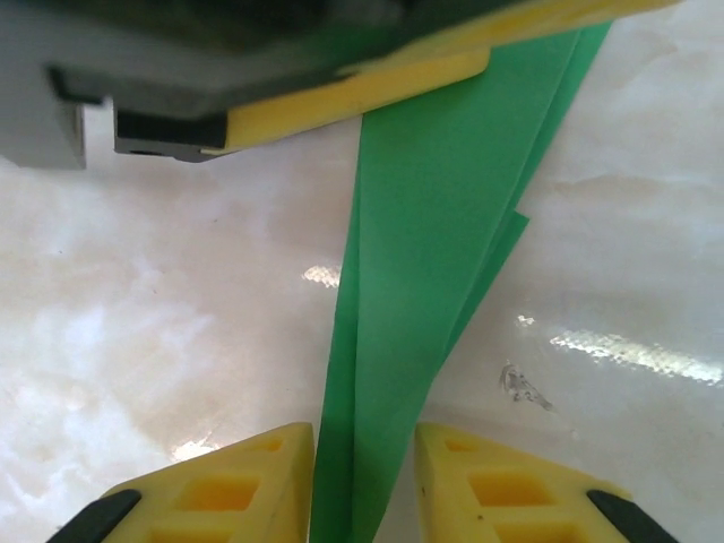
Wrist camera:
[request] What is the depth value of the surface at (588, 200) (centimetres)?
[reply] 9.8 centimetres
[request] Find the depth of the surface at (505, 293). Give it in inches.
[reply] 3.9 inches
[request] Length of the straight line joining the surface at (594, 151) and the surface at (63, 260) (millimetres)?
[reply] 136 millimetres
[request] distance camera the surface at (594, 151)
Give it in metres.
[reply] 0.099 metres
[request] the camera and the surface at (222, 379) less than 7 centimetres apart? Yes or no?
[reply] No
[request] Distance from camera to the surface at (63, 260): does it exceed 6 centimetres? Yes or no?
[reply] Yes
